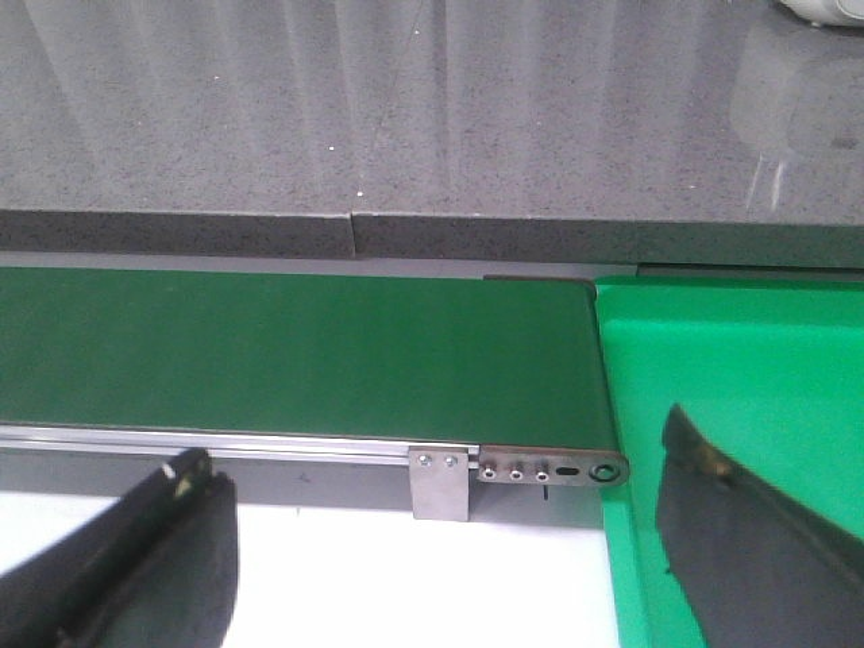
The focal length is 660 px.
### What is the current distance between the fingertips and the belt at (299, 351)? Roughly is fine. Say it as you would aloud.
Thirty-two centimetres.

